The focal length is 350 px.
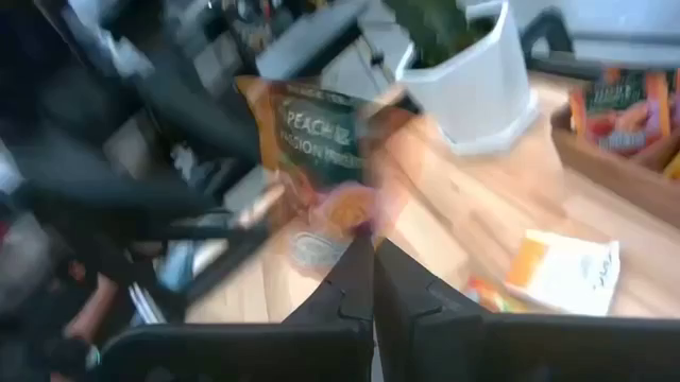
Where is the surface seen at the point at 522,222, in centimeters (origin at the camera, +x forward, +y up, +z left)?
(35.1, -3.0, -19.0)

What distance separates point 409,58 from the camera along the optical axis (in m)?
0.44

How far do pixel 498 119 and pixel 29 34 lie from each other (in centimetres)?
41.8

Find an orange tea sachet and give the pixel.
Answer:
(313, 138)

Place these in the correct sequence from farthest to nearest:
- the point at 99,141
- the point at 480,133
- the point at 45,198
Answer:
the point at 480,133 → the point at 99,141 → the point at 45,198

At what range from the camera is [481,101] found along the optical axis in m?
0.39

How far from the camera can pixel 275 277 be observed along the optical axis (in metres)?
0.56

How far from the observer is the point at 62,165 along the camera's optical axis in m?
0.13

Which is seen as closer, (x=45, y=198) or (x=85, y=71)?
(x=45, y=198)

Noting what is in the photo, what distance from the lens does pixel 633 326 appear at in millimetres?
36

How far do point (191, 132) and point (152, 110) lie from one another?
0.03 metres

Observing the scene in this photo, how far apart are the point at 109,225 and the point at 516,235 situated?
0.34m

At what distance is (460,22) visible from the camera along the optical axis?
384 millimetres

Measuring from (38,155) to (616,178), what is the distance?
1.278 ft

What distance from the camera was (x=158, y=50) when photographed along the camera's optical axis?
16.2 cm

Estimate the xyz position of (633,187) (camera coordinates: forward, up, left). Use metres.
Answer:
(0.278, 0.005, -0.242)

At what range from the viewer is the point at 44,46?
5.84 inches

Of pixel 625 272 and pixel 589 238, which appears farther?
pixel 589 238
